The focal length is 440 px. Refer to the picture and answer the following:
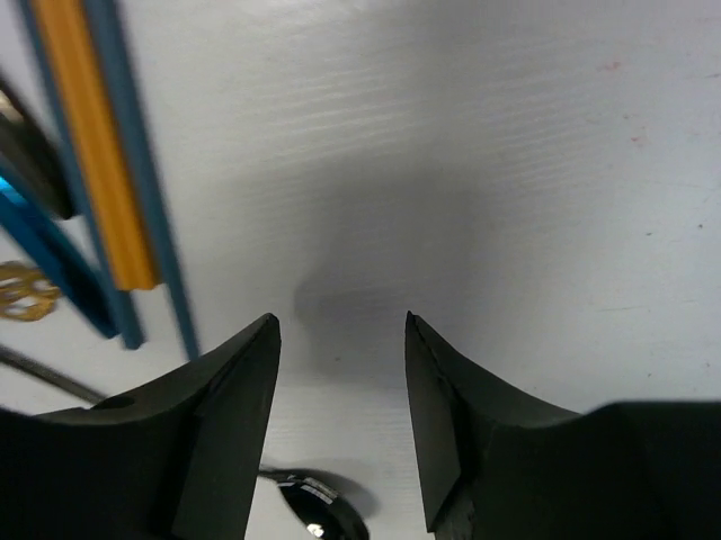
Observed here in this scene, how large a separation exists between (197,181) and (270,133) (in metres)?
0.030

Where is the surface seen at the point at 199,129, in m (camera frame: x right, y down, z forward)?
(-0.048, -0.044, 0.132)

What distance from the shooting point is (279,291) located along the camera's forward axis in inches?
6.35

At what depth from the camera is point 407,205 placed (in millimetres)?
138

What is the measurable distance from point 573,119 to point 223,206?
4.25 inches

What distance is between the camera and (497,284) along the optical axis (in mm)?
149

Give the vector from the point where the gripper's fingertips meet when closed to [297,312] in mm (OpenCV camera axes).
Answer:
(-17, -3, 16)

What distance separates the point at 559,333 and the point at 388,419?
3.16 inches

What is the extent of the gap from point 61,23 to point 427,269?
126 mm

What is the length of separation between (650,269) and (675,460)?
0.131 meters

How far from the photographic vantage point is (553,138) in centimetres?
12.2

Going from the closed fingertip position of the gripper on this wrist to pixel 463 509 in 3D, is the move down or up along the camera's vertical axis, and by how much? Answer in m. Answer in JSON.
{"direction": "down", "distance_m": 0.021}

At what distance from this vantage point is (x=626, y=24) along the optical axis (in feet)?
0.347

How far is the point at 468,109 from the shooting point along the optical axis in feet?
0.395

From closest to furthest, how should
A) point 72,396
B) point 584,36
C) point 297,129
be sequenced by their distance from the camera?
point 584,36, point 297,129, point 72,396

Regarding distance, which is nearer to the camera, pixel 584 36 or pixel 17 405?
pixel 584 36

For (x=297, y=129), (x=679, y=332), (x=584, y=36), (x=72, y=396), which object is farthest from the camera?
(x=72, y=396)

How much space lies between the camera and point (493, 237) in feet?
0.461

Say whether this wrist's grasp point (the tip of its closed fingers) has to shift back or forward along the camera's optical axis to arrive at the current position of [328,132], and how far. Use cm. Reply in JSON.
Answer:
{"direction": "back", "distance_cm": 2.1}

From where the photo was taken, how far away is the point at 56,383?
20.4 cm

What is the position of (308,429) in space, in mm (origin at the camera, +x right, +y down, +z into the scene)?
(-24, 70, 202)

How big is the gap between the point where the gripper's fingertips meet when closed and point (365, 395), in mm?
50

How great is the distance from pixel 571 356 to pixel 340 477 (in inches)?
5.00

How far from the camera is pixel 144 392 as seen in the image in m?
0.083

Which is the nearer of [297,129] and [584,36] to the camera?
[584,36]

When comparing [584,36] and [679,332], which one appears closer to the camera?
[584,36]

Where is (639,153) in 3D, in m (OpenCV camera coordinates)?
(0.077, -0.034, 0.121)
